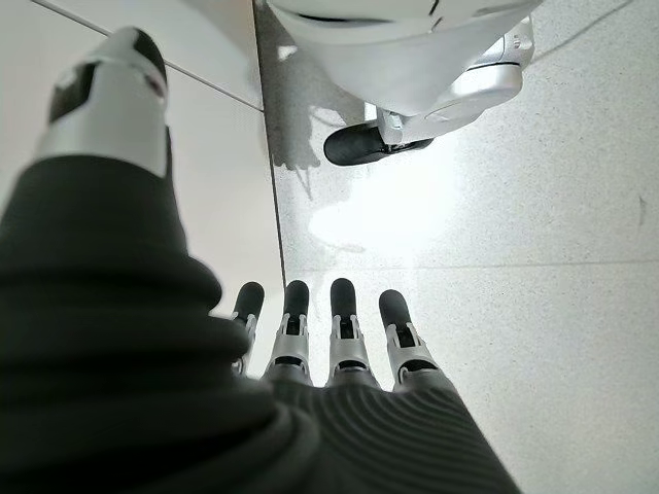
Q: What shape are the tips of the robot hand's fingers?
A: The fingertips are long and rounded at the ends.
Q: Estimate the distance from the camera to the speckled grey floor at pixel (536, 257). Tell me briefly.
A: 0.588 metres, roughly.
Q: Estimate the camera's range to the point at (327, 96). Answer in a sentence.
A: It's roughly 0.558 metres from the lens.
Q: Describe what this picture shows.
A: A black and grey robotic hand is seen from its wrist, reaching over a pale speckled floor, with white robot parts at the top of the view.
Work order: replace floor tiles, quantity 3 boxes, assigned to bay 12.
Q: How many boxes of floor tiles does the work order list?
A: The work order lists 3 boxes of floor tiles.
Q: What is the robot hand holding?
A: Nothing that can be seen
